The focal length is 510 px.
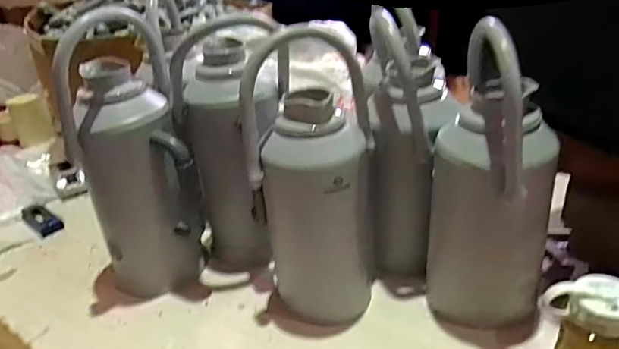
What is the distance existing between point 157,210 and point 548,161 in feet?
1.935

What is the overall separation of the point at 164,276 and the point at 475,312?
51.8cm

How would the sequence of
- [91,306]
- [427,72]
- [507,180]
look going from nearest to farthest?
[507,180] < [427,72] < [91,306]

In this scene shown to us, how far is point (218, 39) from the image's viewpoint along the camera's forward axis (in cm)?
85.3

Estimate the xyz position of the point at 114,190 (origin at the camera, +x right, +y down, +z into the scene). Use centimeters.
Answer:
(-30.3, 2.5, 79.1)

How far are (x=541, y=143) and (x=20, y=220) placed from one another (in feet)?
3.481

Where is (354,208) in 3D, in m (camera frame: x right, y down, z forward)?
(0.064, 0.048, 0.721)

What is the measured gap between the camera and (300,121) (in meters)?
0.696

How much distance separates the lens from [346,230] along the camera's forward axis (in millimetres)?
741

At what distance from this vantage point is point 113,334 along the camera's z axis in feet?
2.711

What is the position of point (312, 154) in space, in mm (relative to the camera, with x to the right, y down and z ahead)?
(4, -27, 680)

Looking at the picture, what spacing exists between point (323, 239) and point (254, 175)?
5.65 inches

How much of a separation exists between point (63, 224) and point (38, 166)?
32.9 cm

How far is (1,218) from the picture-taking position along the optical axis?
1141 mm

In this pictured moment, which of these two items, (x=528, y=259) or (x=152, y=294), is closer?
(x=528, y=259)

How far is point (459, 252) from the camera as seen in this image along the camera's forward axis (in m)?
0.722

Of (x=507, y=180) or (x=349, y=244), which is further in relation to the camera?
(x=349, y=244)

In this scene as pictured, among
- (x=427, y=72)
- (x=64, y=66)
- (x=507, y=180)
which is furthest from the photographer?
(x=427, y=72)

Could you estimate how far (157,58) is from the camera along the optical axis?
820 mm

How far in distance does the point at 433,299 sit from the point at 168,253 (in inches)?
17.72

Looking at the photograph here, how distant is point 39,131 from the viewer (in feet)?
4.993

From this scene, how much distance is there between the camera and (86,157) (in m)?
0.762
